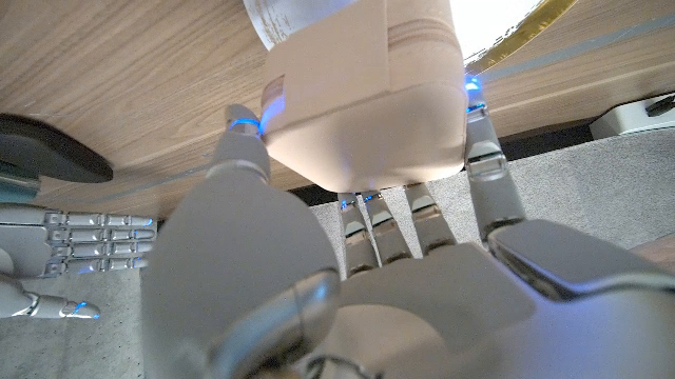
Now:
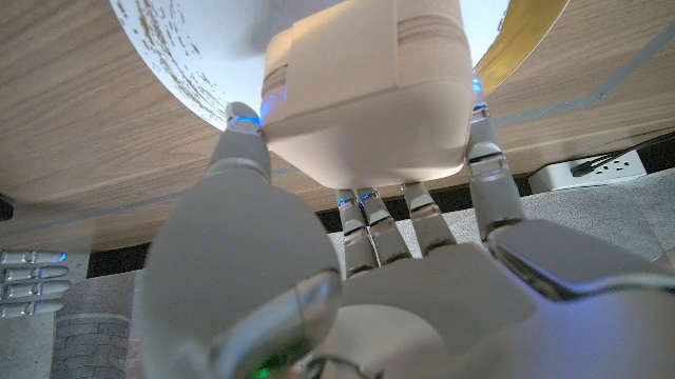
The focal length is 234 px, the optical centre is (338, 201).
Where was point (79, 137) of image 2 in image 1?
[171, 95]
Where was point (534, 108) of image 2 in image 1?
[610, 31]
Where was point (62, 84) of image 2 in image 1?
[168, 40]
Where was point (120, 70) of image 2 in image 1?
[215, 20]
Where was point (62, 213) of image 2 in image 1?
[145, 177]
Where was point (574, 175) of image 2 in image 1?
[649, 114]
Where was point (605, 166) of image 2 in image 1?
out of view
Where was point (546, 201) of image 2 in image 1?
[613, 146]
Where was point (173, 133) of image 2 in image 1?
[246, 86]
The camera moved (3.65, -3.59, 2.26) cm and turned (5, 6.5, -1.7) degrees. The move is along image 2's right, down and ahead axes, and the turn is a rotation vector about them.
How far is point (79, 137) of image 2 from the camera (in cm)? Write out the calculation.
In image 1: (171, 95)
Lens distortion: small, but non-square pixels can throw off triangulation
Estimated depth ≈ 22.4 cm
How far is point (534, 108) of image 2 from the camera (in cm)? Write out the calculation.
In image 1: (610, 31)
Lens distortion: small, but non-square pixels can throw off triangulation
Estimated depth ≈ 26.5 cm
